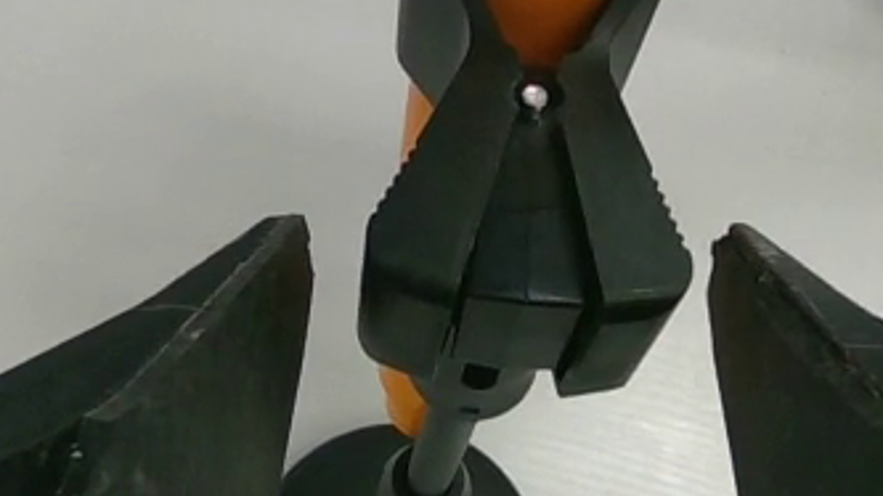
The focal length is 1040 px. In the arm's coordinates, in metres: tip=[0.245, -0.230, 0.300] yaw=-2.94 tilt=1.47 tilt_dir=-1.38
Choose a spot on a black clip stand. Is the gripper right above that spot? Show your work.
Black clip stand: pixel (526, 250)
Where the gripper would land: (502, 251)
Offset right in the picture ~ 0.001 m
Offset up in the picture ~ -0.012 m
Picture right, in the arm's axes = (cos(yaw), sin(yaw)) = (cos(-2.94), sin(-2.94)) = (-0.980, -0.200)
Picture up, in the arm's axes = (-sin(yaw), cos(yaw)) = (0.200, -0.980)
Move = offset right * picture right + offset up * picture up = 0.001 * (-0.980, -0.200) + (-0.012) * (0.200, -0.980) = (-0.003, 0.012) m
Goal = tip + move = (0.245, -0.230) + (-0.003, 0.012) = (0.242, -0.218) m
Distance to move = sqrt((-0.003)**2 + 0.012**2) = 0.012 m
Lined up (within 0.02 m)? 0.012 < 0.02, so yes
